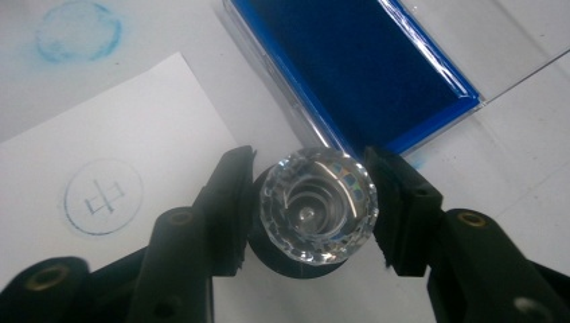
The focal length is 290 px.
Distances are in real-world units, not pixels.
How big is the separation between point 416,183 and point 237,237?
5.0 cm

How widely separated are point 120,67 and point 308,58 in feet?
0.355

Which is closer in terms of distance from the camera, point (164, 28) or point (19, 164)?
point (19, 164)

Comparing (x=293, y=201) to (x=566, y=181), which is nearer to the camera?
(x=293, y=201)

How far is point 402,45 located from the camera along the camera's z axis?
6.46 inches

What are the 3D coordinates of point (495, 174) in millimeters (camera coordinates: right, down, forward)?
(118, 7, 162)

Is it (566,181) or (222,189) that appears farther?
(566,181)

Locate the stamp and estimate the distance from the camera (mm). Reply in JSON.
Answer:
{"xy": [317, 205], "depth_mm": 89}

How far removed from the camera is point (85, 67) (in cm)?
16.7

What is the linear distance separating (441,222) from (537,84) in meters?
0.172

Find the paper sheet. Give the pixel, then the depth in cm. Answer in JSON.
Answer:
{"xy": [127, 135], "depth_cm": 15.6}

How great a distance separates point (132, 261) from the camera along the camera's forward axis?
67mm

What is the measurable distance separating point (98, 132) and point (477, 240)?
0.566 feet

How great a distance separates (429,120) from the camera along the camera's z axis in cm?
15.2

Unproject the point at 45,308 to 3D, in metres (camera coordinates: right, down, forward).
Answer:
(-0.041, 0.025, 0.049)

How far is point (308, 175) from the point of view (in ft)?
0.289

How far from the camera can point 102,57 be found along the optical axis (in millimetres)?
169

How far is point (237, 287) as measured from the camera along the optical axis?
139 mm

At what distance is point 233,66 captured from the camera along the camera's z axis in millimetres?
172
